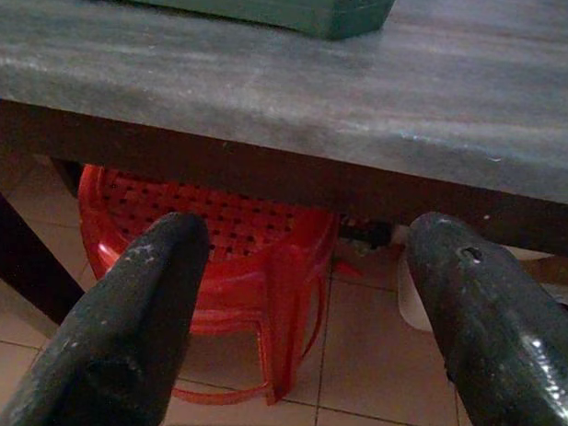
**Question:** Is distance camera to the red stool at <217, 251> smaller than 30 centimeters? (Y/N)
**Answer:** N

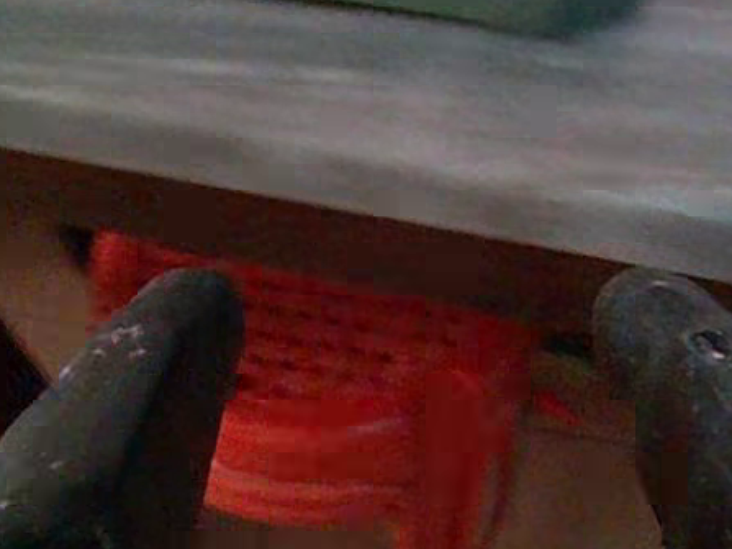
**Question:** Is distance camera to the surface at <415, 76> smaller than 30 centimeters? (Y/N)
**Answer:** Y

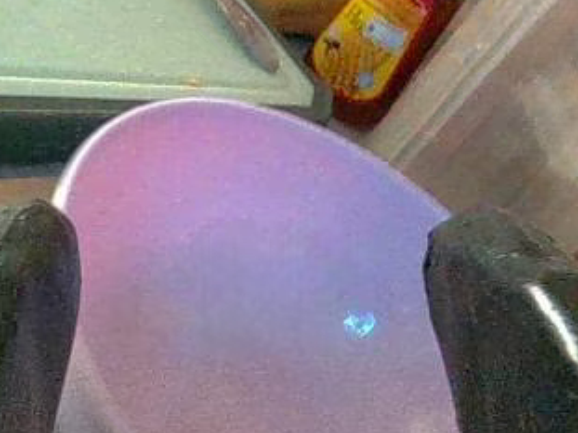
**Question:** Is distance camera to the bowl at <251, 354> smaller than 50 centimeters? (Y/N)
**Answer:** Y

